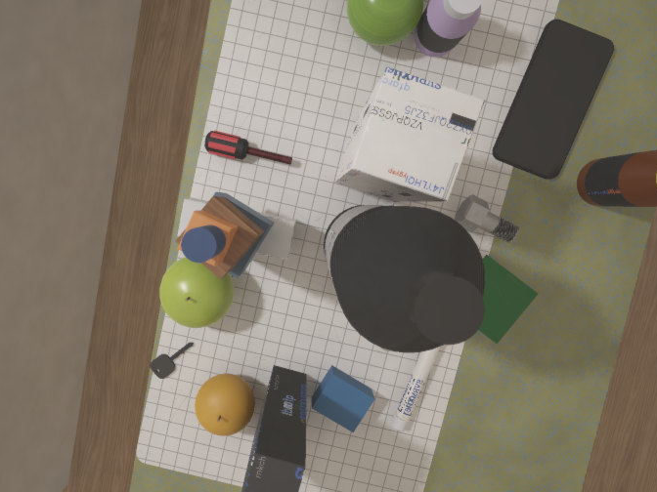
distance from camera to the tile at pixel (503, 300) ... 525 millimetres
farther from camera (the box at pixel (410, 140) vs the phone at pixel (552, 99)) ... the phone
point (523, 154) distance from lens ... 506 millimetres
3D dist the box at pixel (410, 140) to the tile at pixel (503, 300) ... 283 millimetres
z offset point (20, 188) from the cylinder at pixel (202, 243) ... 470 millimetres
